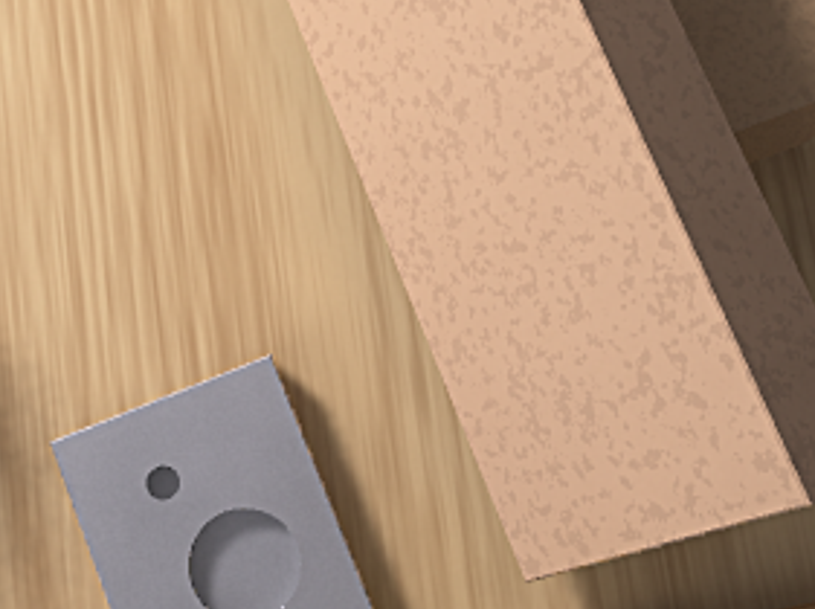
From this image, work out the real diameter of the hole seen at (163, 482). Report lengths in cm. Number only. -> 0.7
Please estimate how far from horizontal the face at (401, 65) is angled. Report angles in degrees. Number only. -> 62
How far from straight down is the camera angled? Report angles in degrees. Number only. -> 12
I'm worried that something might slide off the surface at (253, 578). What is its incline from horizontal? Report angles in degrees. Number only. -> 0
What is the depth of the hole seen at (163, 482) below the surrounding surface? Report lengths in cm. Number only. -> 0.4
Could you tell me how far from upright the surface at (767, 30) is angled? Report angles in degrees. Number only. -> 90
